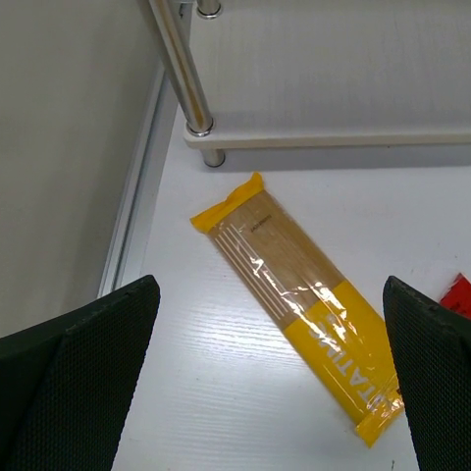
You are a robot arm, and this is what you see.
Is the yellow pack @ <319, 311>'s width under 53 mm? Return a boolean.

false

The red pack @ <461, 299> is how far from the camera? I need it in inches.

approximately 14.9 in

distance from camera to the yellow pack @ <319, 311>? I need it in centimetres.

approximately 37.3 cm

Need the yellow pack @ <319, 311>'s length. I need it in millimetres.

approximately 267 mm

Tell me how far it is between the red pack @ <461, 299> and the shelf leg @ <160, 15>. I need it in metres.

approximately 0.355 m

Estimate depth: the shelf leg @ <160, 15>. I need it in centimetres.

approximately 26.0 cm

